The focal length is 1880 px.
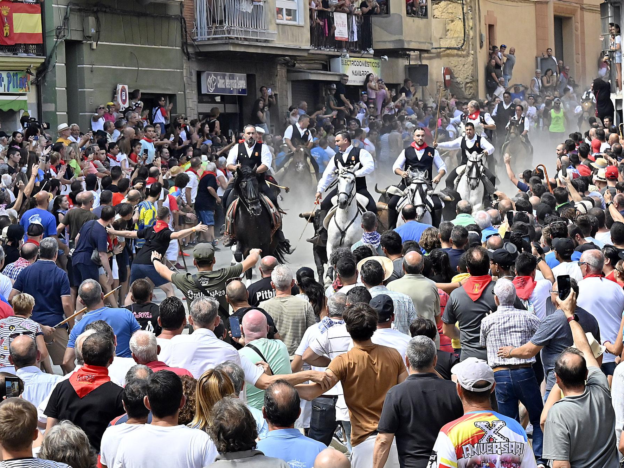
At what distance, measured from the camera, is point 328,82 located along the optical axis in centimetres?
6106

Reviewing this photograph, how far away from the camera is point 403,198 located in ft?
89.5

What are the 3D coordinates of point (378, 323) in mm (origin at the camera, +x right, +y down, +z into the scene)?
(425, 569, 11947)

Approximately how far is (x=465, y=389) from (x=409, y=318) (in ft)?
13.8

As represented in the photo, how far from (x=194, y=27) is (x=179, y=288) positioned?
3528 centimetres

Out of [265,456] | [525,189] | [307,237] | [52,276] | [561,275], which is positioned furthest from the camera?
[307,237]

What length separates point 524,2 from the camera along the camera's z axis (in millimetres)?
77595

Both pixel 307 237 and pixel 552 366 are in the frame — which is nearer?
pixel 552 366

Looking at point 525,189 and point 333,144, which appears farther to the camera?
point 333,144

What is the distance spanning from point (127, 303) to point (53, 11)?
78.9 ft

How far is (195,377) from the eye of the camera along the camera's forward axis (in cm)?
1113

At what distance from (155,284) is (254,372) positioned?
11.6 metres

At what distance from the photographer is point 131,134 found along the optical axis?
3611cm

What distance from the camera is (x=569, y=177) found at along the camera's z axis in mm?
27076

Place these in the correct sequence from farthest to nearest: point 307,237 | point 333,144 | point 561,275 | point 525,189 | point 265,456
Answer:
point 333,144 > point 307,237 > point 525,189 > point 561,275 > point 265,456

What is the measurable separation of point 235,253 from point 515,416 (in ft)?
45.3

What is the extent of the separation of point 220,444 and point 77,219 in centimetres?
1551

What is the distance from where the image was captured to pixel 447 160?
51.5 meters

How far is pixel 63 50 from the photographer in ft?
143

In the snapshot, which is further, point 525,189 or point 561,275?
point 525,189

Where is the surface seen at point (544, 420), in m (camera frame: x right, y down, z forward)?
(1.34, 1.07, 10.81)

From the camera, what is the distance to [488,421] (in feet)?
27.8

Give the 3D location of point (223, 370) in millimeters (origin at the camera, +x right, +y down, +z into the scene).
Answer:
(-453, 695, 9553)
